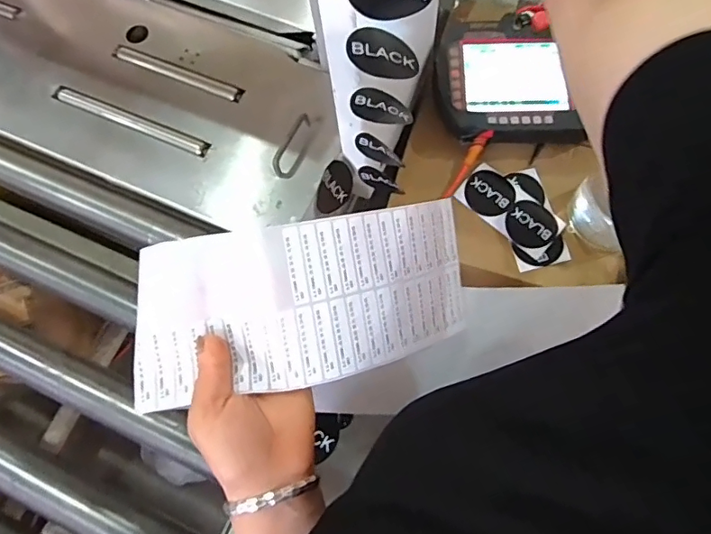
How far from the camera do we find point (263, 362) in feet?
1.124

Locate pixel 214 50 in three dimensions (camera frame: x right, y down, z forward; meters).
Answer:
(-0.220, -0.336, 0.798)

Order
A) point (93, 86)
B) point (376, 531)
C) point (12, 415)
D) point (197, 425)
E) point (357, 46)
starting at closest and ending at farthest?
point (376, 531)
point (197, 425)
point (357, 46)
point (93, 86)
point (12, 415)

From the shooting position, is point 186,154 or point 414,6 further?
point 186,154

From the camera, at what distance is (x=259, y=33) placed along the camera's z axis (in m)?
0.813

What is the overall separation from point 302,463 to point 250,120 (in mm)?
552

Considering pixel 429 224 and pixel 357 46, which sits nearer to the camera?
pixel 429 224

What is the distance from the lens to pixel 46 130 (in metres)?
0.775

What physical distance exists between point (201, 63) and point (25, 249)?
0.367 metres

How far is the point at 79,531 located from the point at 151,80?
0.611 meters

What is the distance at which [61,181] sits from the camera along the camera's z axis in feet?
2.441

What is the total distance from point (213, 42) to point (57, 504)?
2.172 feet

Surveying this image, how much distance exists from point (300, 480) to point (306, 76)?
1.969 ft

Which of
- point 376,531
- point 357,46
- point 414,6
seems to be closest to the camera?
point 376,531

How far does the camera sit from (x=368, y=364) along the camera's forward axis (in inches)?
14.08

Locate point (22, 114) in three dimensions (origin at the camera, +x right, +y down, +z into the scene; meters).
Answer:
(-0.501, -0.231, 0.785)

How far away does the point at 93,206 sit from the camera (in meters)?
0.729

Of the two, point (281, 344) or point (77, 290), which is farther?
point (77, 290)

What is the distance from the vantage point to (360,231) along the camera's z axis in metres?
0.355

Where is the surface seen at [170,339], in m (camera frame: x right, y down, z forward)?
(-0.119, 0.046, 0.340)

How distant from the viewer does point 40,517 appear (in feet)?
2.065

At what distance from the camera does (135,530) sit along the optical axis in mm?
619
